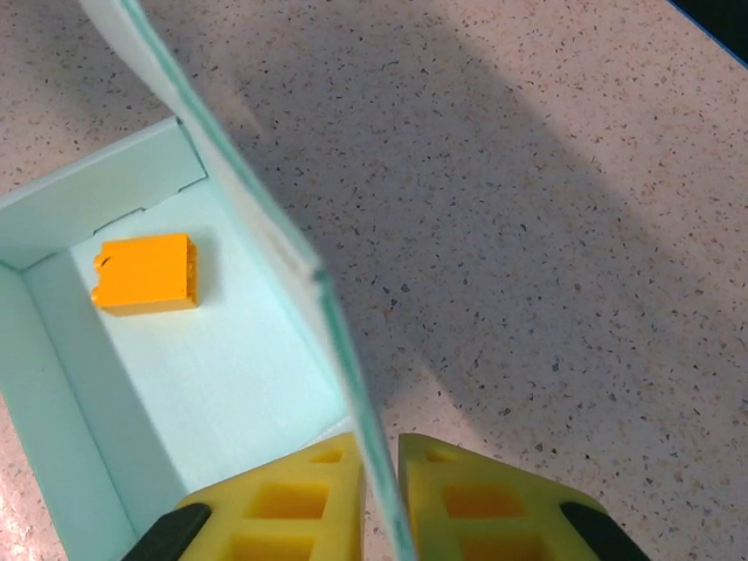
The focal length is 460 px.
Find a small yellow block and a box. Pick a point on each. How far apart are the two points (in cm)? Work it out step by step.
Small yellow block: pixel (146, 274), depth ≈ 20.1 cm
Box: pixel (136, 409), depth ≈ 19.7 cm
Offset in the image plane ≈ 5.9 cm
Depth offset = 20.1 - 19.7 = 0.4 cm
Total distance = sqrt(offset in the image plane^2 + depth offset^2) = sqrt(5.9^2 + 0.4^2) = 5.9 cm
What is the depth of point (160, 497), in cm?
18.6
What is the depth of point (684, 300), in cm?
22.3
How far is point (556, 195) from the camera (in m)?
0.240
